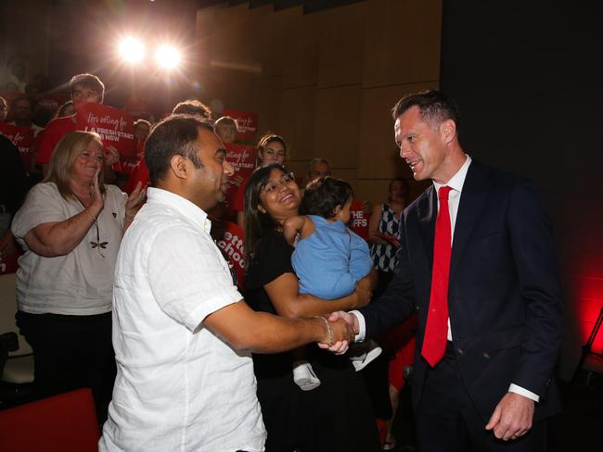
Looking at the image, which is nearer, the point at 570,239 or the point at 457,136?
the point at 457,136

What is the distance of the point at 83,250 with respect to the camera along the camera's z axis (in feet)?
8.43

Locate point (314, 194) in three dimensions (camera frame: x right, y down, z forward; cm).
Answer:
(9, -20, 288)

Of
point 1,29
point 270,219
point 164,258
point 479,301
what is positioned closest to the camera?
point 164,258

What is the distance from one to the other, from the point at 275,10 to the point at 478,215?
326 inches

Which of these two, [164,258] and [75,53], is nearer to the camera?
[164,258]

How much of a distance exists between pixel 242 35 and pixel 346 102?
3.33 meters

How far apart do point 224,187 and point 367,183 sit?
18.4 feet

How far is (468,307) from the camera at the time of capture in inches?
68.1

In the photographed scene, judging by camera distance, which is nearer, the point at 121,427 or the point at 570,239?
the point at 121,427

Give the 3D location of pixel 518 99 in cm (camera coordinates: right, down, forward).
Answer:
(263, -154, 552)

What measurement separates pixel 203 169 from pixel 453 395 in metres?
1.31

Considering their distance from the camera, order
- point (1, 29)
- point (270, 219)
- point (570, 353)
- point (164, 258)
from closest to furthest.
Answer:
point (164, 258) < point (270, 219) < point (570, 353) < point (1, 29)

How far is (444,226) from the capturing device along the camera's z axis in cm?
187

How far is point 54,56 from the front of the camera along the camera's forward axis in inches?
393

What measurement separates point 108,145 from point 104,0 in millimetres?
8616

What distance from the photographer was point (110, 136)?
3594 millimetres

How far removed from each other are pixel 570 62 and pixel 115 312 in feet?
18.2

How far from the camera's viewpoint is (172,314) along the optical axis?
1.24 meters

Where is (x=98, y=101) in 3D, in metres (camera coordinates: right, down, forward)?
(-1.69, -1.04, 3.78)

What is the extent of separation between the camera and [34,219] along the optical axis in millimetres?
2471

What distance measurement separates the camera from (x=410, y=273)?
2207 millimetres

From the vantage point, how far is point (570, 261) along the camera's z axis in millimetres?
5082
